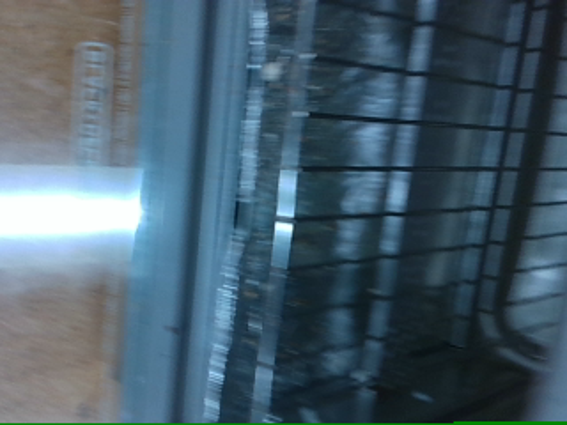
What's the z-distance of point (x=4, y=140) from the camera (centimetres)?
25.0 centimetres
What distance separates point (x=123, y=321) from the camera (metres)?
0.236 metres
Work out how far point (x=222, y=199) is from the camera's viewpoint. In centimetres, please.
22.7 centimetres
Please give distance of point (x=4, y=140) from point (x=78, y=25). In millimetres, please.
64 millimetres
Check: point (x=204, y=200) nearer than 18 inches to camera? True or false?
true
